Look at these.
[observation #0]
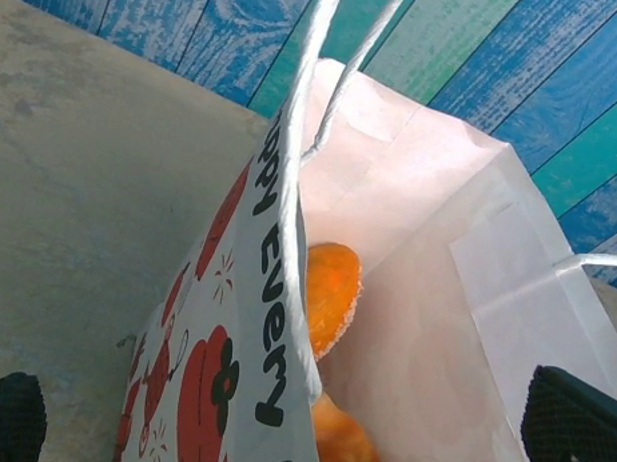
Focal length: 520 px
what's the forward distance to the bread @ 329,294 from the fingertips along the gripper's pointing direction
16.2 centimetres.

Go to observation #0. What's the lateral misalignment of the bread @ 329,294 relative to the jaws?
2.5 centimetres right.

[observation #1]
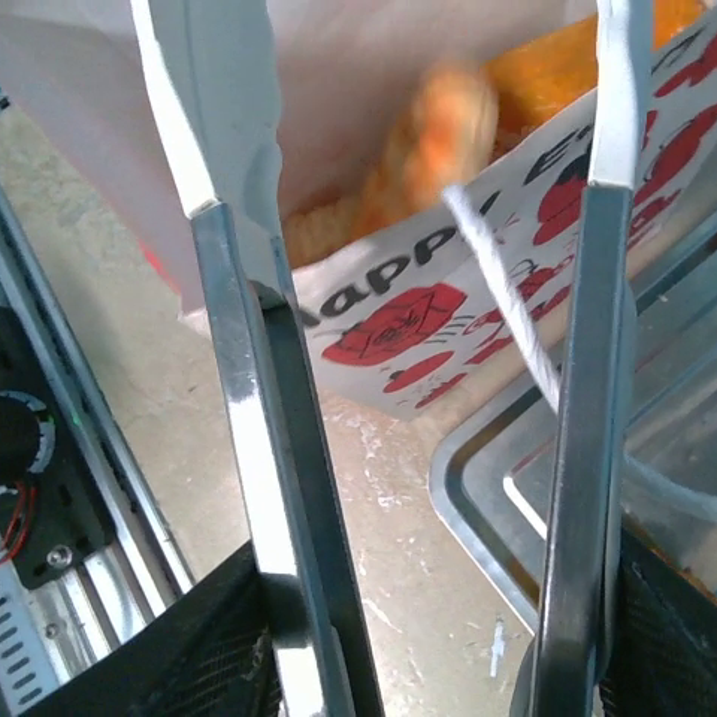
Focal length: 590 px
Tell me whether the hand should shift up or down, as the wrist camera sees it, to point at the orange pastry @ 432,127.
Up.

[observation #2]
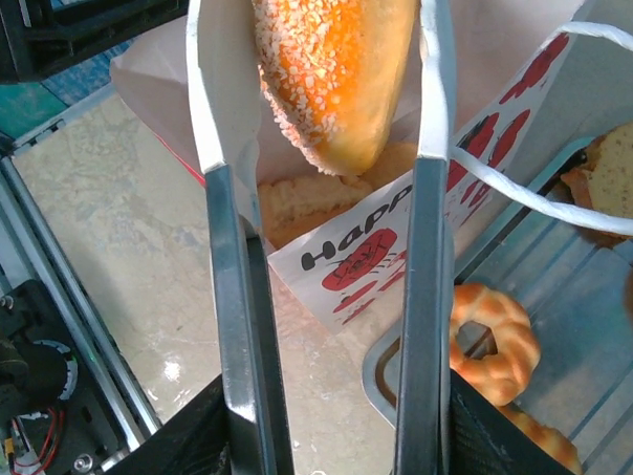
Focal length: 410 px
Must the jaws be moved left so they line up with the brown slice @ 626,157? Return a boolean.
False

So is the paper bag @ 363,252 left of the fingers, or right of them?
Right.

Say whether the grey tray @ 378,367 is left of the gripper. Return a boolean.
False

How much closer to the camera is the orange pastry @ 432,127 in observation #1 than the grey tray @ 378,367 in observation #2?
14.5 centimetres.

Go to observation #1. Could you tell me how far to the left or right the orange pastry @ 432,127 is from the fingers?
0.4 centimetres left.

